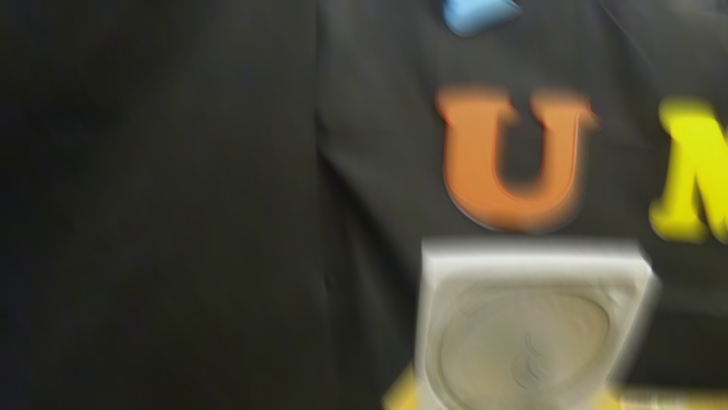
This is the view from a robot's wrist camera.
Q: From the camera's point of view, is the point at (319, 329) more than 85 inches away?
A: nope
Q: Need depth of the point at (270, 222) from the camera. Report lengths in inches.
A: 32
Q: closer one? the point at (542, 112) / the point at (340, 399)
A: point at (542, 112)
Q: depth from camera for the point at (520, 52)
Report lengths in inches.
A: 31
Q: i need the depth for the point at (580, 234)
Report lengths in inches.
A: 30
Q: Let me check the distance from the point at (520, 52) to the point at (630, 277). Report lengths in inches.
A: 24
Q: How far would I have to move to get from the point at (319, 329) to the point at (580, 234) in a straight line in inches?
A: 23
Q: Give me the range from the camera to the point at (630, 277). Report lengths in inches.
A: 13
